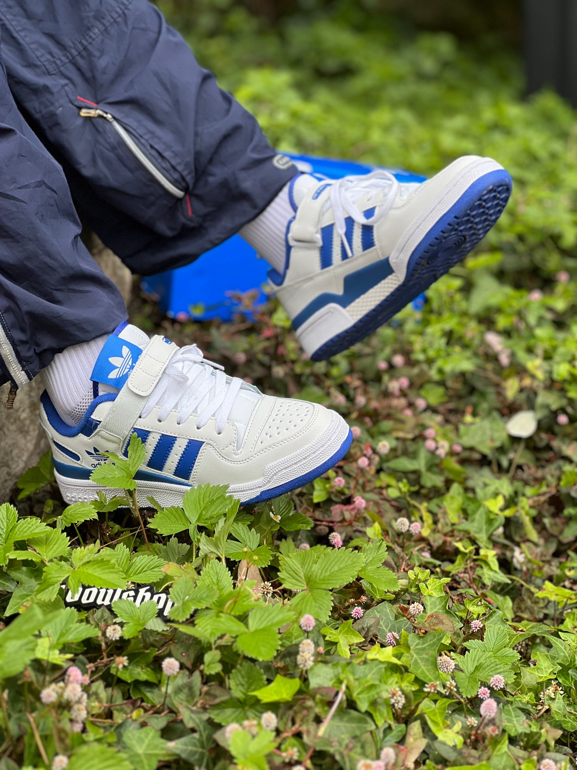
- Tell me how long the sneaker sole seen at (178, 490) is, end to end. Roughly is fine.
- 267 millimetres
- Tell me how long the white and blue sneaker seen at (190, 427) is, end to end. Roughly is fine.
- 286 millimetres
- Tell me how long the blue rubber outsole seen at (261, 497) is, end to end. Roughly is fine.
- 265 millimetres
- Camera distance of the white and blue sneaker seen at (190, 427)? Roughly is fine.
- 1003 millimetres
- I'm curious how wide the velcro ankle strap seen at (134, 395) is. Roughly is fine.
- 24 millimetres
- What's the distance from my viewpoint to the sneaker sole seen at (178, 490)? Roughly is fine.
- 1017 millimetres
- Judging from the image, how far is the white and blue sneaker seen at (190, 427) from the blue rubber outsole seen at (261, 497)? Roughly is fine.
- 93 millimetres
